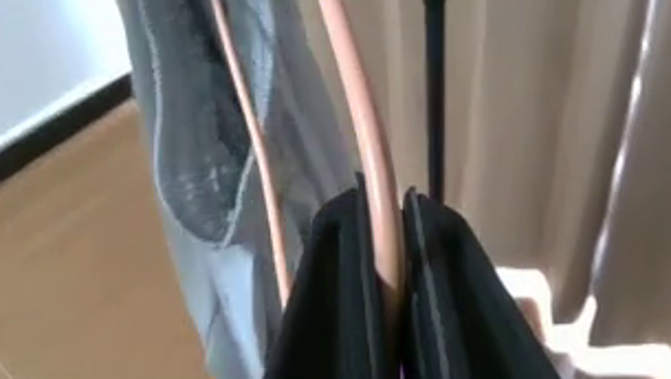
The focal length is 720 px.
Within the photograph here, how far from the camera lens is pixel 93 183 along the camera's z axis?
1755mm

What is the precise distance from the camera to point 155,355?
4.501 ft

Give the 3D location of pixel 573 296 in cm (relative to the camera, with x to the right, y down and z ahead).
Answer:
(40.8, 18.4, 121.5)

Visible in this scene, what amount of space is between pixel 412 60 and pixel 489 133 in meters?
0.161

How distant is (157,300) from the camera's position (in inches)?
57.66

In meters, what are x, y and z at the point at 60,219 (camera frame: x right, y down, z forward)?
(-0.655, 0.073, 1.700)

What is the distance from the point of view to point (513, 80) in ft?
3.188

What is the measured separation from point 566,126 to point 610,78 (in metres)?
0.100

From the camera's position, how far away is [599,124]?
957 mm

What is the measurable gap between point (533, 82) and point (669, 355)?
1.732 ft

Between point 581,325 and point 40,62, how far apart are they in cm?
152.1

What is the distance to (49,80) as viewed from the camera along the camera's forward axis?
1974 millimetres

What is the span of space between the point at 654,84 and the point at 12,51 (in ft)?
5.306

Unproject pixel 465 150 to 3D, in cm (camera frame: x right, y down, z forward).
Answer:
(21.5, -6.2, 119.5)

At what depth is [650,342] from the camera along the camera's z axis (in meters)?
1.153

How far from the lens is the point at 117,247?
1.591 meters

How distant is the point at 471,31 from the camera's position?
1018 mm
